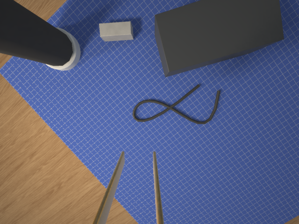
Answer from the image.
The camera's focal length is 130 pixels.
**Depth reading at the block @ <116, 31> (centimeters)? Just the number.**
27.2

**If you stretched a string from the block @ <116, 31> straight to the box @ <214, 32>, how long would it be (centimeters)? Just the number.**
19.1

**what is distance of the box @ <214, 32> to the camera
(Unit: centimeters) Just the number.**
21.9

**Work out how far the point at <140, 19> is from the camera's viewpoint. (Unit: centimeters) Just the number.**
29.4

